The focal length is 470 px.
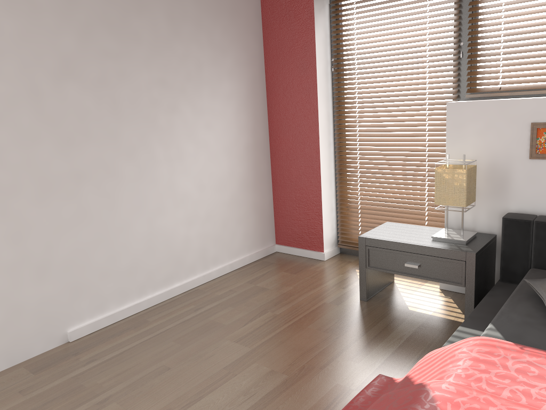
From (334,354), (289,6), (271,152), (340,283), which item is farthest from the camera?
(271,152)

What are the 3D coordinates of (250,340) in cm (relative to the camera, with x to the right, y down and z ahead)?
(-12, 74, 259)

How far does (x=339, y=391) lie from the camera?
2.09 meters

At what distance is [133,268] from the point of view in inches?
118

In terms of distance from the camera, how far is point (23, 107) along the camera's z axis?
2411 millimetres

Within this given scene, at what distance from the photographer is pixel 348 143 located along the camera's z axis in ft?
12.1

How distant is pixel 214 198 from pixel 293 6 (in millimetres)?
1546

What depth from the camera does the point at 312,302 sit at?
3.03 m

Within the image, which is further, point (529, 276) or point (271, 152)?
point (271, 152)

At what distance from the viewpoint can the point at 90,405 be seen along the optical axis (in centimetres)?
210

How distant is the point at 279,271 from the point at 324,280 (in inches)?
15.5

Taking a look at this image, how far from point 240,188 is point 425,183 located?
138 cm

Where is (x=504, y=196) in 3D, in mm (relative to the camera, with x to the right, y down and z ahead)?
(1354, -51, 2764)

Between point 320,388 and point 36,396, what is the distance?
131 centimetres

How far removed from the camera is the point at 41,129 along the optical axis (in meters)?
2.49

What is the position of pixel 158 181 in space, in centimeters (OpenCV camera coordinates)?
(-75, -16, 310)

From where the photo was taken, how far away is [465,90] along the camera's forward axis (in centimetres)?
307

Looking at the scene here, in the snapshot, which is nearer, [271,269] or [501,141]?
[501,141]

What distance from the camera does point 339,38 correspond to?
3583mm

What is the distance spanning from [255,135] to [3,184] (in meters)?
1.92

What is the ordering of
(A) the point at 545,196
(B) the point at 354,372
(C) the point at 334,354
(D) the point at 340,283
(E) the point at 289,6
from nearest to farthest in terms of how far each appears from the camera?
(B) the point at 354,372, (C) the point at 334,354, (A) the point at 545,196, (D) the point at 340,283, (E) the point at 289,6

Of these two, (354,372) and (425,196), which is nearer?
(354,372)

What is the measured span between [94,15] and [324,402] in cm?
236
